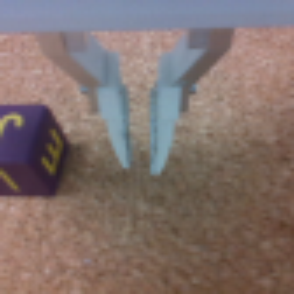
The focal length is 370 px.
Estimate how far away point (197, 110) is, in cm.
21.8
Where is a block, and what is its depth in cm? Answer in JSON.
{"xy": [33, 148], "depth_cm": 17.5}
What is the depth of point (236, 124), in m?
0.21
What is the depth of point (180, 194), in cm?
18.8
